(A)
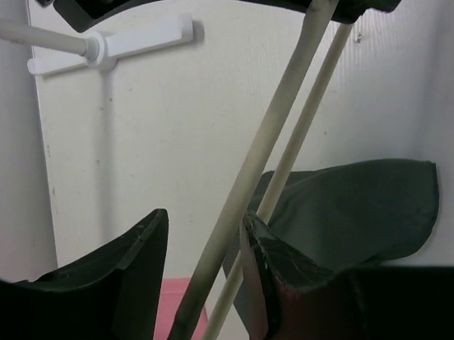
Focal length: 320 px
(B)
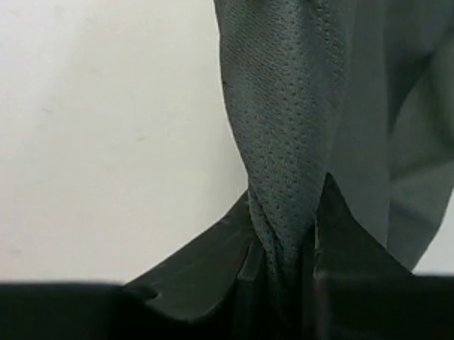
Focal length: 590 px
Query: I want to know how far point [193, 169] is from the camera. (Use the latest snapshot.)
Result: Somewhere near 0.350 m.
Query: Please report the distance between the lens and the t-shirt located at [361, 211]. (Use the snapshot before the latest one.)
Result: I'd say 0.305 m.
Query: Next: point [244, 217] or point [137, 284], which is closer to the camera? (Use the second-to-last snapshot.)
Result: The closer one is point [137, 284].
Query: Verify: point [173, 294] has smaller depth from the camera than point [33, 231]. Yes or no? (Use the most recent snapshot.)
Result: yes
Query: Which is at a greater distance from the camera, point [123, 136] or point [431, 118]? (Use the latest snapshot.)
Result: Looks like point [123, 136].
